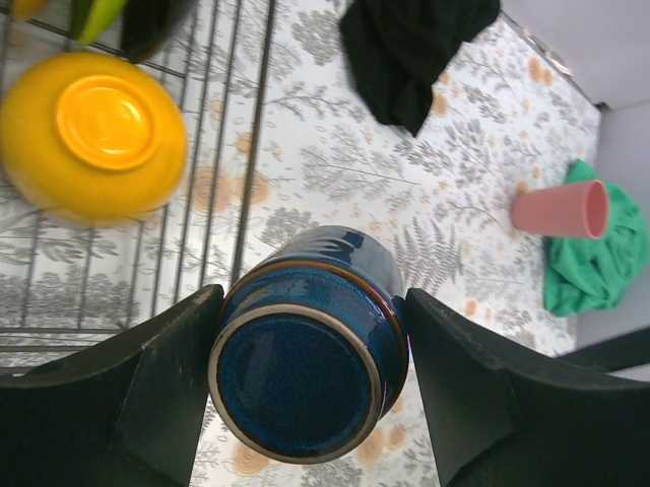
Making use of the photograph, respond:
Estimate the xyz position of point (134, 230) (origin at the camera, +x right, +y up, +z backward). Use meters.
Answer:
(-0.137, 0.012, -0.298)

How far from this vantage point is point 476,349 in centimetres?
8.6

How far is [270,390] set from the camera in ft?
0.358

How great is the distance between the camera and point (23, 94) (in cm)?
20.9

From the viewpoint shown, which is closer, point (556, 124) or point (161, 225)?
point (161, 225)

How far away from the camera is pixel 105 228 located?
0.940 feet

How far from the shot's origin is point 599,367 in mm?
252

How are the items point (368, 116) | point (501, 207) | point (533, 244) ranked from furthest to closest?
point (533, 244), point (501, 207), point (368, 116)

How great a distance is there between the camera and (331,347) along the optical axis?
10.3 cm

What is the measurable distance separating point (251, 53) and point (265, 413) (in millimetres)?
326

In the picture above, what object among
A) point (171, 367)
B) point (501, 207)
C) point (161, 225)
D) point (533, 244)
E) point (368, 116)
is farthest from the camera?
point (533, 244)

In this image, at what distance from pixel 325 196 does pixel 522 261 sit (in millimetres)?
384

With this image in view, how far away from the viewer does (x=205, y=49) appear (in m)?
0.326

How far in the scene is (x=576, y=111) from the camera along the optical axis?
71.2cm

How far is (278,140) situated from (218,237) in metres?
0.107

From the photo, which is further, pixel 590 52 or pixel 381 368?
pixel 590 52

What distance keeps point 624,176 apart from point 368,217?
0.642 meters

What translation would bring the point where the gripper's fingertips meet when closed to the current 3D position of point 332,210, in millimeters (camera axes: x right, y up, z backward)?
(17, 55, -253)

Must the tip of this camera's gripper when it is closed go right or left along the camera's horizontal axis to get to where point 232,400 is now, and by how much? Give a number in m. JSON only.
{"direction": "left", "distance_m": 0.022}

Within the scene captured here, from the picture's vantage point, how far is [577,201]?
1.660 ft

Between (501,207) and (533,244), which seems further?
(533,244)

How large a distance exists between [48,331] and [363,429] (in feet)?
0.829

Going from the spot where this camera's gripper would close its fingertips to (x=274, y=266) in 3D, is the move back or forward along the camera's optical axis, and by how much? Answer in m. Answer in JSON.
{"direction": "back", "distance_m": 0.030}

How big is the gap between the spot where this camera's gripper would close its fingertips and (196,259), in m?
0.201

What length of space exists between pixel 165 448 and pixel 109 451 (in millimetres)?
27

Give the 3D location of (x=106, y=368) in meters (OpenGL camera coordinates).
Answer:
(-0.038, -0.022, -0.072)

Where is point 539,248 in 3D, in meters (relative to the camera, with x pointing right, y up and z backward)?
(0.362, -0.001, -0.643)
